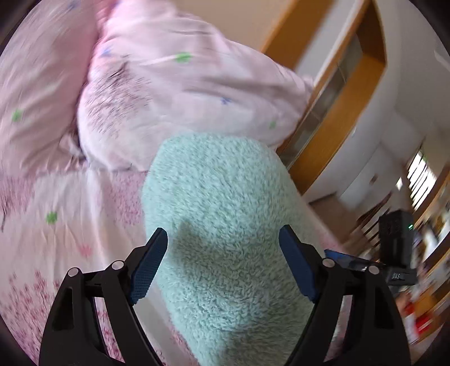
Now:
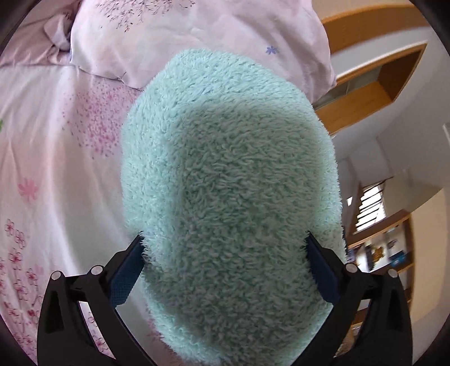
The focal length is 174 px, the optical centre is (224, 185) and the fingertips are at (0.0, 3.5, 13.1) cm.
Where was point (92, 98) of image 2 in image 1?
[114, 188]
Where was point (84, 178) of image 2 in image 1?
[120, 240]
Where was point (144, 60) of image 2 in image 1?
[140, 152]
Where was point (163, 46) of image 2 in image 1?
[147, 137]
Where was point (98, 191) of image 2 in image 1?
[131, 246]
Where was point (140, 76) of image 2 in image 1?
[143, 162]
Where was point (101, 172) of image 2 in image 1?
[132, 235]
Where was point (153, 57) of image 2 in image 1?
[145, 147]
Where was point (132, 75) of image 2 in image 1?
[137, 163]
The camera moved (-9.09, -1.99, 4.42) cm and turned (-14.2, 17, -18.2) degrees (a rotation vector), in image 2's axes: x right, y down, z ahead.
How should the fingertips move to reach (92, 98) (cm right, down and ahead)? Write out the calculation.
Match in image 1: (114, 188)
Lens distortion: too large to triangulate
Depth by eye ~ 16.3 cm
Right of the camera ~ -18.0 cm
Down from the camera ~ -11.9 cm
Offset = (right, down, depth) - fingertips = (-18.0, -11.9, 16.3) - (0.0, 3.5, 13.1) = (-18.0, -15.4, 3.2) cm
If I closed now, would that point be between the fingertips? no
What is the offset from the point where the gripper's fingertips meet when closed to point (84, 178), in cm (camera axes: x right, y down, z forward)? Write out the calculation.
Match in image 1: (120, 240)
Lens distortion: large, but it has little effect on this depth
Without the rotation = (120, 240) rotated by (14.2, -17, 18.2) degrees = (28, 151)
Disparity in x = 28 - 84 = -56 px
Pixels from centre = 28 - 224 = -196 px
Depth = (focal length * move right - pixels from centre * move ahead) / disparity = (174 * (-9.09) - (-196) * 4.42) / (-56) = (-1581.66 - (-866.32)) / (-56) = -715.34 / (-56) = 12.8 cm
Right of the camera ~ -13.5 cm
Down from the camera ~ -0.7 cm
Offset = (right, down, depth) - fingertips = (-13.5, -0.7, 12.8) - (0.0, 3.5, 13.1) = (-13.5, -4.2, -0.3) cm
If I closed now, would that point be between the fingertips? no
